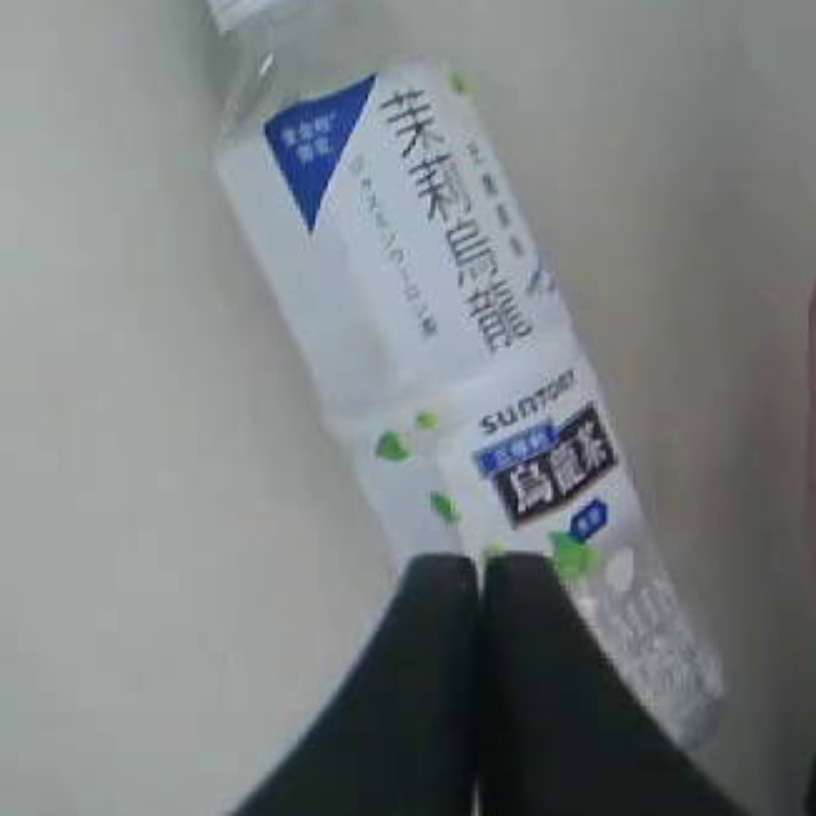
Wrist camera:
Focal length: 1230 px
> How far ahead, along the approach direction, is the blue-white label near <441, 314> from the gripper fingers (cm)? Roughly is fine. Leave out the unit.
15
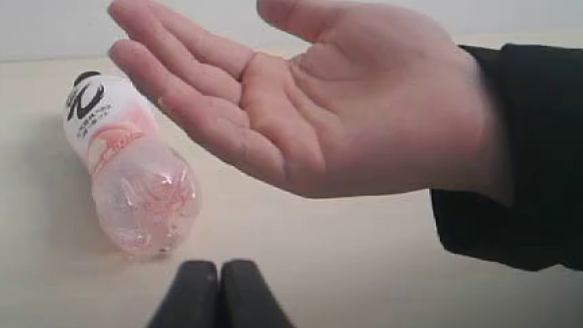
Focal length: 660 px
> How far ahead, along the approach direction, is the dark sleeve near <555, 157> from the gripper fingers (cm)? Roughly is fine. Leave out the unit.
11
